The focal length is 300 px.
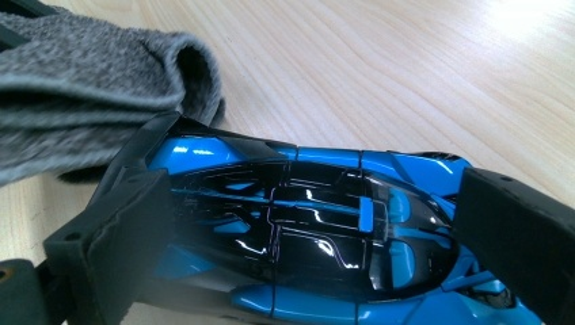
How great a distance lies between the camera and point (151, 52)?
13.4cm

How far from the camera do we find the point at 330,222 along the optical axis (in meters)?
0.089

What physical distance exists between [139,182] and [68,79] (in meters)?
0.067

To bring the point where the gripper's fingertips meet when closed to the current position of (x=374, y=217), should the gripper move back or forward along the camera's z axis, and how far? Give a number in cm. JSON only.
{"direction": "back", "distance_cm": 2.1}

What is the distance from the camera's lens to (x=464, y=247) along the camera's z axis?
0.082m

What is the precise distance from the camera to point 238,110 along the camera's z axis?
162 millimetres

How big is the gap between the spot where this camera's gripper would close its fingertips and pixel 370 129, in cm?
5.6

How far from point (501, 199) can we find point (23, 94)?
151 mm

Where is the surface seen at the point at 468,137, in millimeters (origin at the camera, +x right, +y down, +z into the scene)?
(89, -12, 145)

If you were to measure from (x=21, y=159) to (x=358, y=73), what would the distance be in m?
0.161

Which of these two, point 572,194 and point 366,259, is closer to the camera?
point 366,259

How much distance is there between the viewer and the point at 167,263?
0.082 meters

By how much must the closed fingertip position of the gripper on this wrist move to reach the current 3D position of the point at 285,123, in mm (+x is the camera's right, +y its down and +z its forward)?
(-10, -27, 43)

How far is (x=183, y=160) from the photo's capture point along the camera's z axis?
109 millimetres

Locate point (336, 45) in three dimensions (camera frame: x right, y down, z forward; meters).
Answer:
(0.032, -0.075, 0.189)

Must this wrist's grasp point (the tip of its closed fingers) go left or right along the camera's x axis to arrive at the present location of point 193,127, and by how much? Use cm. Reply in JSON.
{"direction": "left", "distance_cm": 4.6}

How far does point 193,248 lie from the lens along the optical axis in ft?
0.282

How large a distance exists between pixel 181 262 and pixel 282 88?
11.5 centimetres

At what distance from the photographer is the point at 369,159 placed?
109 mm

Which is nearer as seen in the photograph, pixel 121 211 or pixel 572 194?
pixel 121 211

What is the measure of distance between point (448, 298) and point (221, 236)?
6.9 centimetres

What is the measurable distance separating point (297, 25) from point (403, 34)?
0.071m

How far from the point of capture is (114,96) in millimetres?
115

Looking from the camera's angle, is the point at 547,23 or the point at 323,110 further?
the point at 547,23

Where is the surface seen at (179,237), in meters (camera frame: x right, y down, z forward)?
(-0.031, 0.022, 0.086)

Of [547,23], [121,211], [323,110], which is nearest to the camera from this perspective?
[121,211]

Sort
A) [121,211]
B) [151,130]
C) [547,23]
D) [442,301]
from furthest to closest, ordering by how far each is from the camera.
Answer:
1. [547,23]
2. [151,130]
3. [442,301]
4. [121,211]
